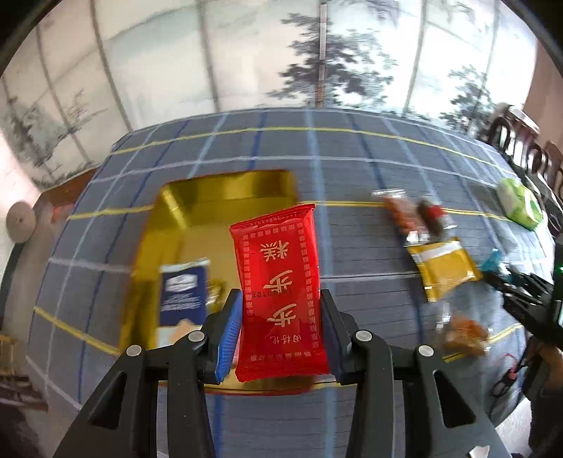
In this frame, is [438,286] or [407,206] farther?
[407,206]

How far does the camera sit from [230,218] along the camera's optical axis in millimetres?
278

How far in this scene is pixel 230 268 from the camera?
0.239 meters

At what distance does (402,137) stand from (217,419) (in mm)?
587

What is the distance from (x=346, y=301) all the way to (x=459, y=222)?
0.248 m

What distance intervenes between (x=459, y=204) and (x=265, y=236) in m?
0.369

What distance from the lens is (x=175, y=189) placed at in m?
0.260

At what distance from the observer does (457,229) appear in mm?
258

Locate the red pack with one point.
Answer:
(280, 299)

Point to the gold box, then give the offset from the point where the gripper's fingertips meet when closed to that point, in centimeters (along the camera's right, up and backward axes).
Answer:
(225, 192), offset (-7.3, 9.8, -14.9)

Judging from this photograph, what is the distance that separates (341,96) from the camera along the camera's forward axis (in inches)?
32.02

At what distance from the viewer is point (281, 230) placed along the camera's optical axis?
13.3 cm

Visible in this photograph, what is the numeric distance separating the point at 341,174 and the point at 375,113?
32.9 cm

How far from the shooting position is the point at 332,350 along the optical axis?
0.077 m

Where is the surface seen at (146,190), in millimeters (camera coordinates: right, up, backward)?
(-238, 87, -325)

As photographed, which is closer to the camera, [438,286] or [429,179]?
[438,286]

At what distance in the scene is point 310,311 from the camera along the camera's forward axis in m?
0.107

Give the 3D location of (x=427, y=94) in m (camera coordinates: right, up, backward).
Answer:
(0.778, 0.769, -0.752)

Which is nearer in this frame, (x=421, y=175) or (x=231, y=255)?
(x=231, y=255)
